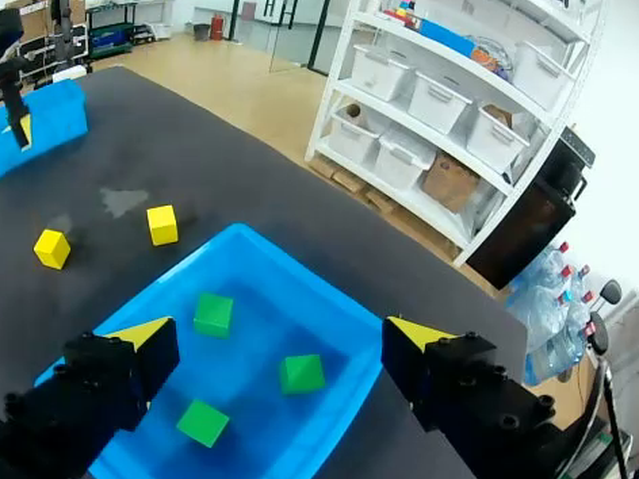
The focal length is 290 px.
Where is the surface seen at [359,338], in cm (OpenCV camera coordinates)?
(3.7, 8.9, 24.4)

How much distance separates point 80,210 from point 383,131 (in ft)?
4.75

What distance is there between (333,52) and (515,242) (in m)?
2.74

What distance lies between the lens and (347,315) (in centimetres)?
23.6

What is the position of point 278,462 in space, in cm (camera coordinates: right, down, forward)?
(-2.9, 18.7, 18.4)

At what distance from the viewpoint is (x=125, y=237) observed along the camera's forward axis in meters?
0.28

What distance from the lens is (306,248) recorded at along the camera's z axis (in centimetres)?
34.7

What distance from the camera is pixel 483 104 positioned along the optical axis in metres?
1.17

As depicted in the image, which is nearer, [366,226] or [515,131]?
[366,226]

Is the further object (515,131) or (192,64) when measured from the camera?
(192,64)

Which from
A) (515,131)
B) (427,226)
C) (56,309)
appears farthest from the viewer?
(427,226)

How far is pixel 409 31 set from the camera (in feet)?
3.27

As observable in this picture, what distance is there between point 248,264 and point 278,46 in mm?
3414

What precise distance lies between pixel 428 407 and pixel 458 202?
1.63 m

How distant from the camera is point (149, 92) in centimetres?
50.7

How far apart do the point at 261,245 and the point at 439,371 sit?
0.638 ft

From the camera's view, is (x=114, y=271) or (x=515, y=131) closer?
(x=114, y=271)

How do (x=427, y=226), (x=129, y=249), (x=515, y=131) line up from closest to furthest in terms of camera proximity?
(x=129, y=249), (x=515, y=131), (x=427, y=226)

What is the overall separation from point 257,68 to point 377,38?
1.67m

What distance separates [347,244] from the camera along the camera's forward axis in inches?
14.57

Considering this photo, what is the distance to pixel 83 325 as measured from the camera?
0.20 meters

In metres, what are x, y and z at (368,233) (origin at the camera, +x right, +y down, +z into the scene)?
(0.069, -0.008, 0.395)

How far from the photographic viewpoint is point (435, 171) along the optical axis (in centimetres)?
146.7
